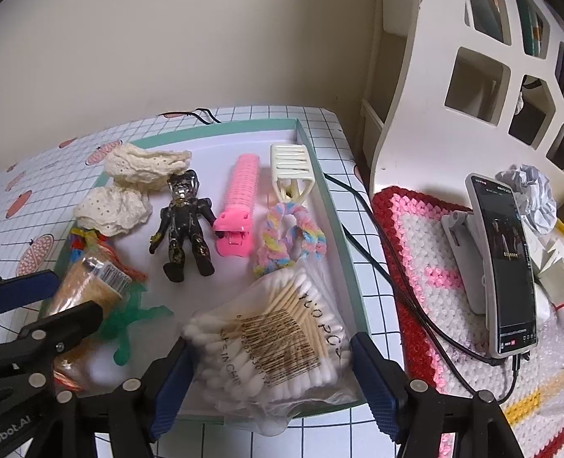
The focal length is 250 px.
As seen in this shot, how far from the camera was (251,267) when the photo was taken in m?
0.180

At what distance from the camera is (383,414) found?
62 mm

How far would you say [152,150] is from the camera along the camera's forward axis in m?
0.282

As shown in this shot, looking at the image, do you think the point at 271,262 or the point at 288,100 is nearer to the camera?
the point at 271,262

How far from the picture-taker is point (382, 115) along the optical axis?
17.73 inches

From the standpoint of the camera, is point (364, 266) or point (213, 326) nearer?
point (213, 326)

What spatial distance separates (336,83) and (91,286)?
0.501 m

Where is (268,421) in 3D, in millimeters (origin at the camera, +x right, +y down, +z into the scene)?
(-5, 74, 77)

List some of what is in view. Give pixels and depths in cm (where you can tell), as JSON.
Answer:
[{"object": "crocheted mat", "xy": [425, 240], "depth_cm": 22.1}, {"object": "phone", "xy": [509, 265]}]

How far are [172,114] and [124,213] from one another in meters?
0.314

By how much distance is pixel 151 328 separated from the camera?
0.146m

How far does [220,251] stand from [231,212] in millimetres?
30

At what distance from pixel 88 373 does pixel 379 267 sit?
234 mm

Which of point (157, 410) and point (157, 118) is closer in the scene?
point (157, 410)

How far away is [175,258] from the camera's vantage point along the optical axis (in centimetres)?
16.5

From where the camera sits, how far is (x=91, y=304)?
4.03 inches

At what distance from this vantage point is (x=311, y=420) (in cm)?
11.3

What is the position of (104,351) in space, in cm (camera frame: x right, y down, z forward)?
(-12.6, 8.1, 13.1)
